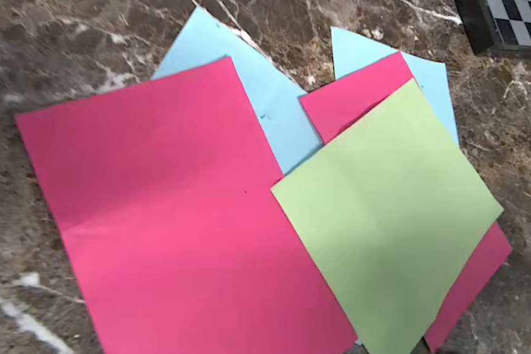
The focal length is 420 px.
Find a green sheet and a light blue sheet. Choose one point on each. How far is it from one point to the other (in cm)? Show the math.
Green sheet: pixel (391, 207), depth ≈ 34.5 cm
Light blue sheet: pixel (358, 51), depth ≈ 39.4 cm
Difference in the image plane ≈ 13.0 cm
Depth difference = 39.4 − 34.5 = 4.9 cm
Straight-line distance = √(difference in the image plane² + depth difference²) = √(13.0² + 4.9²) = 13.9 cm
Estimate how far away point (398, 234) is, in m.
0.339
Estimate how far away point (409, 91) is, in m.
0.410
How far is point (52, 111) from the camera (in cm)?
24.2
